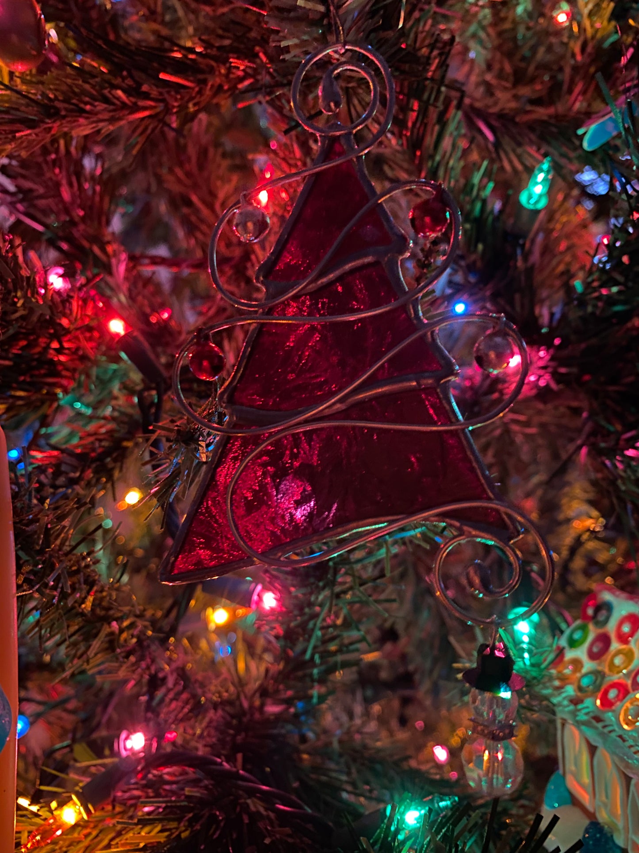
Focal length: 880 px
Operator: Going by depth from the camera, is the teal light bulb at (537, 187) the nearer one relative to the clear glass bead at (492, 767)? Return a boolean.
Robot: False
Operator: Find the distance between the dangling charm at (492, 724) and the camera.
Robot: Around 198 millimetres.
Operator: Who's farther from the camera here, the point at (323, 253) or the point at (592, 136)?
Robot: The point at (592, 136).
